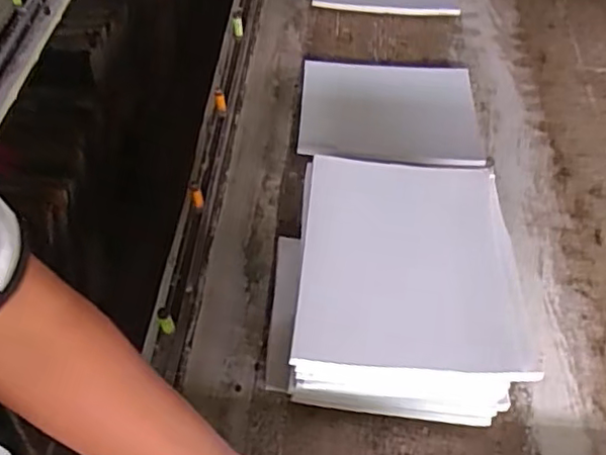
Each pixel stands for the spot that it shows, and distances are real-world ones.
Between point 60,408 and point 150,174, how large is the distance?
1.24 m

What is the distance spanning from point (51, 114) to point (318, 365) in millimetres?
1256

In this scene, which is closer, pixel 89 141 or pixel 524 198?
pixel 524 198

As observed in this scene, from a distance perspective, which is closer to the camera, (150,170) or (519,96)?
(519,96)

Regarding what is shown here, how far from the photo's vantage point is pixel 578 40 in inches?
41.99

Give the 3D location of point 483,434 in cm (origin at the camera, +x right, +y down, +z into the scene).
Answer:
(19.2, 22.0, 66.4)

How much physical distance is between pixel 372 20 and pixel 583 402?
2.338 ft

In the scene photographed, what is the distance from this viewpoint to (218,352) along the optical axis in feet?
2.39

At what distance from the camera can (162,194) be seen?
1649 mm

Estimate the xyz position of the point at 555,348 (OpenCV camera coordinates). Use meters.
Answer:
(0.297, 0.142, 0.732)

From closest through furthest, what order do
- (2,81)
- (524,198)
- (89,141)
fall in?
(524,198) < (2,81) < (89,141)

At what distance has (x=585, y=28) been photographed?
3.545ft

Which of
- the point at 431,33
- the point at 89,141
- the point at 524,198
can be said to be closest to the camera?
the point at 524,198

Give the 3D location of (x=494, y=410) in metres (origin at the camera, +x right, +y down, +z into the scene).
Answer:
(0.197, 0.188, 0.641)

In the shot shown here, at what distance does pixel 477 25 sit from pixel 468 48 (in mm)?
63

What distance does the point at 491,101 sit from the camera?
0.99m

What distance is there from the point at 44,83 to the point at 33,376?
1330 millimetres

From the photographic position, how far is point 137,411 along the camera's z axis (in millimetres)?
476

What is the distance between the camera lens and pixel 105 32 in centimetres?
165.2

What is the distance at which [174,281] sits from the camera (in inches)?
29.50

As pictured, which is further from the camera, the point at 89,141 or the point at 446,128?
the point at 89,141

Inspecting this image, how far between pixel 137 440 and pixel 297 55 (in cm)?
72.3

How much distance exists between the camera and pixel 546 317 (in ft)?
2.50
